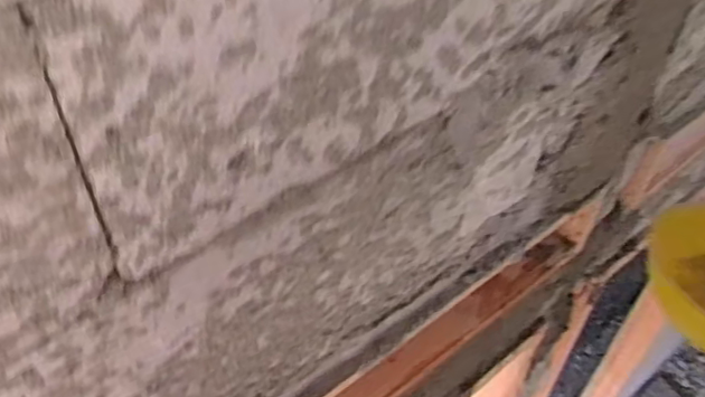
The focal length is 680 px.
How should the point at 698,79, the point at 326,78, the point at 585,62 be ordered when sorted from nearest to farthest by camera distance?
the point at 326,78, the point at 585,62, the point at 698,79

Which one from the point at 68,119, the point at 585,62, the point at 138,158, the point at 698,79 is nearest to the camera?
the point at 68,119

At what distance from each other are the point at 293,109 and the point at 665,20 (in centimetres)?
45.5

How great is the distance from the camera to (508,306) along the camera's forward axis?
938mm

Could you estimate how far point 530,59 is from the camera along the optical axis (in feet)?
1.86

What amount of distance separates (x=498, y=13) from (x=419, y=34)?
8.3 centimetres

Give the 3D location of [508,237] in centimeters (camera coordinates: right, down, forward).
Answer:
(18.1, 4.5, 78.0)

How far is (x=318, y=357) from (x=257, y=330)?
0.392 ft

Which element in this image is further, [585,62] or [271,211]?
[585,62]

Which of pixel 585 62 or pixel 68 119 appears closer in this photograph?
pixel 68 119

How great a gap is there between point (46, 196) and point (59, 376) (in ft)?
0.48

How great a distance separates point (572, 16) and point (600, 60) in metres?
0.09

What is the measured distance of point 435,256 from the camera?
2.274 ft

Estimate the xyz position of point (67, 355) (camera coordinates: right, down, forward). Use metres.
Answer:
(-0.168, 0.092, 0.432)

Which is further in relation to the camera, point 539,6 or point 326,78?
point 539,6

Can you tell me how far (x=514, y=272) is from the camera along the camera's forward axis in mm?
919

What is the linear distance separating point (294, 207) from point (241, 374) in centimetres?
17.5

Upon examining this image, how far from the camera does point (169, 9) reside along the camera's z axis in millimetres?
321

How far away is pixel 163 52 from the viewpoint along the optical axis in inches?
13.18

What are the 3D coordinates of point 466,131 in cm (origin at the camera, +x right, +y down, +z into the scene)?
(9.7, -5.7, 57.5)

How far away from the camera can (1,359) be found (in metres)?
0.40

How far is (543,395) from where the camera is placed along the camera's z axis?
5.133 feet

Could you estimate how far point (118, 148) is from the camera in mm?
356
